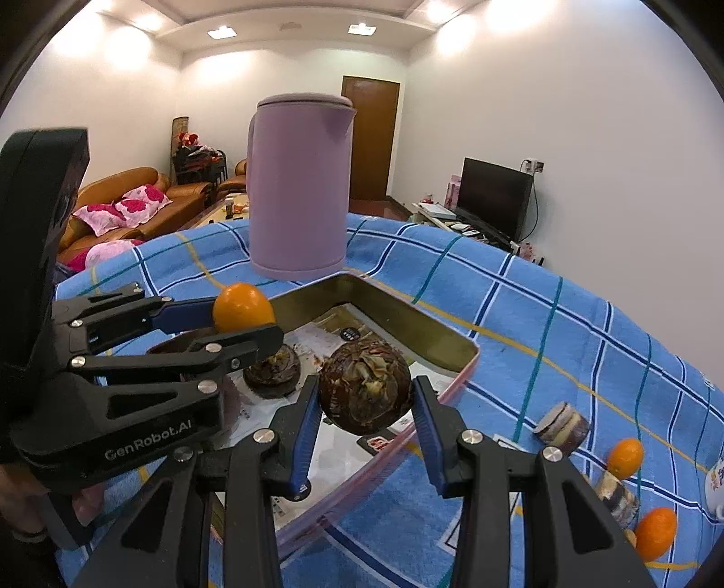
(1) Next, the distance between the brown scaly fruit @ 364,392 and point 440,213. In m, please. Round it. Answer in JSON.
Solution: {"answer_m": 2.21}
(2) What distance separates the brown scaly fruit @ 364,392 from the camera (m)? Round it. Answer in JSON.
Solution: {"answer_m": 0.10}
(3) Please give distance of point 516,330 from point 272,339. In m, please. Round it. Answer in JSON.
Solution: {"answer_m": 0.24}
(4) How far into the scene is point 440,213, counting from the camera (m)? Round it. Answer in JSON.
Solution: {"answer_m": 2.06}
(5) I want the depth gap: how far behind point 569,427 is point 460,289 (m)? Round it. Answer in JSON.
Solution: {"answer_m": 0.16}
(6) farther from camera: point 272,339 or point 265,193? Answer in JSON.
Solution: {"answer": "point 265,193"}
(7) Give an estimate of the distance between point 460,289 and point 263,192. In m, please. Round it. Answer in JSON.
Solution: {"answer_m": 0.26}
